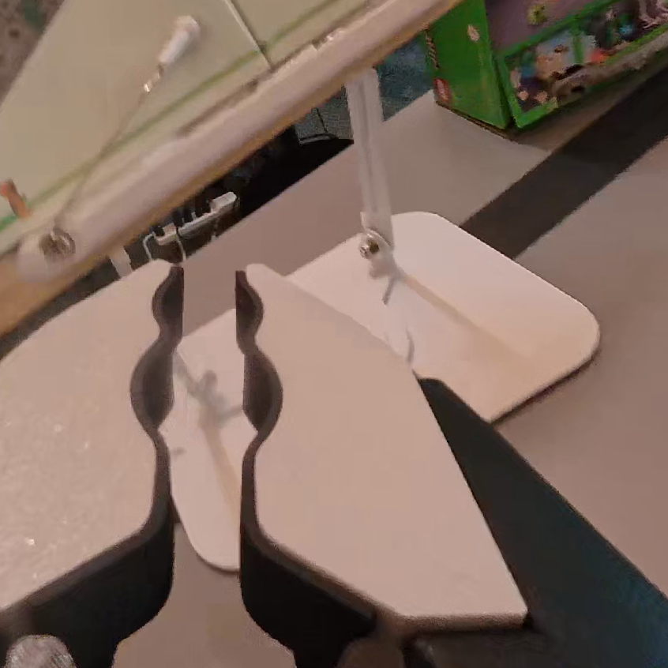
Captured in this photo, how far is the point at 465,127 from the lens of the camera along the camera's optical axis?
19.54 inches

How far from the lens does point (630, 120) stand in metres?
0.45

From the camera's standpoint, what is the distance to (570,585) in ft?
0.24

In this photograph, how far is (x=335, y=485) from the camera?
79mm

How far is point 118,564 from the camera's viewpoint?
6.5cm

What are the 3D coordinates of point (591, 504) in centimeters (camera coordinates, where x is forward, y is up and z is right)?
(28.0, -6.8, 9.8)

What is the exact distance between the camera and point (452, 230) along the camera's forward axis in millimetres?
413

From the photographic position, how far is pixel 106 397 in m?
0.09

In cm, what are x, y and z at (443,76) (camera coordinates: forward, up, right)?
(49.8, 19.4, 7.7)

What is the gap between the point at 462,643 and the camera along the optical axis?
66 millimetres

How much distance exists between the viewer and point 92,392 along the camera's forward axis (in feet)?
0.28

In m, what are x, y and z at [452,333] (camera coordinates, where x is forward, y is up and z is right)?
(0.355, 0.000, 0.059)
